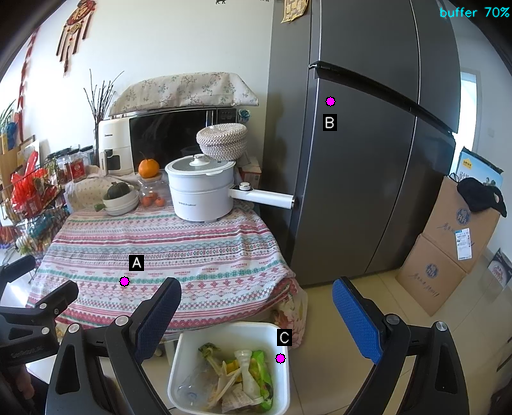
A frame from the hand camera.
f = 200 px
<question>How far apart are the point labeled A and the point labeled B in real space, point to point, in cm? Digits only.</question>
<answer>67</answer>
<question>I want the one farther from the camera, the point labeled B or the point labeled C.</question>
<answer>point labeled B</answer>
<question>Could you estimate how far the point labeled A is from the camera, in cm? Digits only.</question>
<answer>38</answer>
